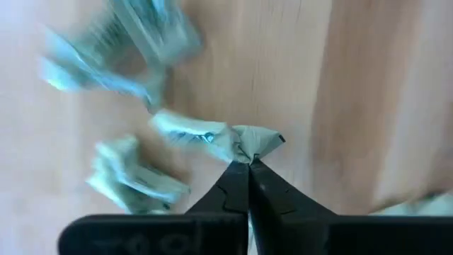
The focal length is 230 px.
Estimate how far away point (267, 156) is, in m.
0.132
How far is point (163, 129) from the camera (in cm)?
12.3
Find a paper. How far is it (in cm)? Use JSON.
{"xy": [241, 144], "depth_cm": 12.1}
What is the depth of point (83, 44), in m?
0.110
